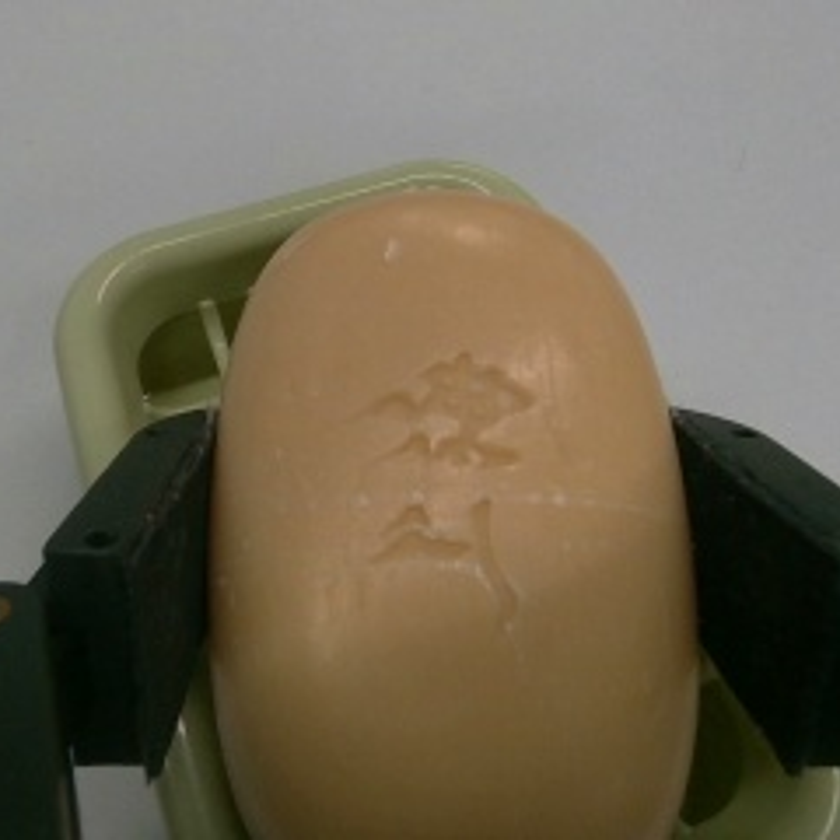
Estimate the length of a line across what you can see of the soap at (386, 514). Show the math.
Actual span ≈ 5.1 cm
Edge pixels: (215, 514), (684, 514)
Span in the image = 684 − 215 = 469 px
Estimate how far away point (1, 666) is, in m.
0.059
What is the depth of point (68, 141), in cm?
18.0
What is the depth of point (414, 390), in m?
0.080
